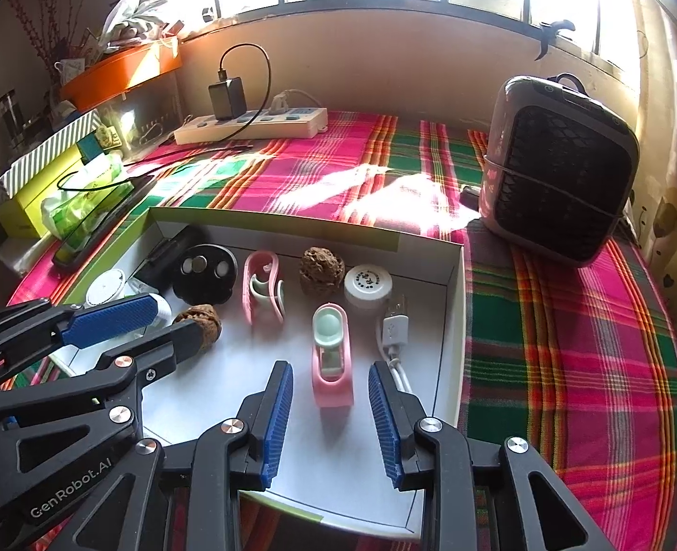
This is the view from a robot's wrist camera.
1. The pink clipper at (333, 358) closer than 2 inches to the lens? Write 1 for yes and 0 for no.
0
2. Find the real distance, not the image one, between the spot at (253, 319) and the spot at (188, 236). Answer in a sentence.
In the real scene, the spot at (253, 319) and the spot at (188, 236) are separated by 3.5 inches, point to point.
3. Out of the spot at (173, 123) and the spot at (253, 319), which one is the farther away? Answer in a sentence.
In terms of distance to the camera, between the spot at (173, 123) and the spot at (253, 319) the larger belongs to the spot at (173, 123).
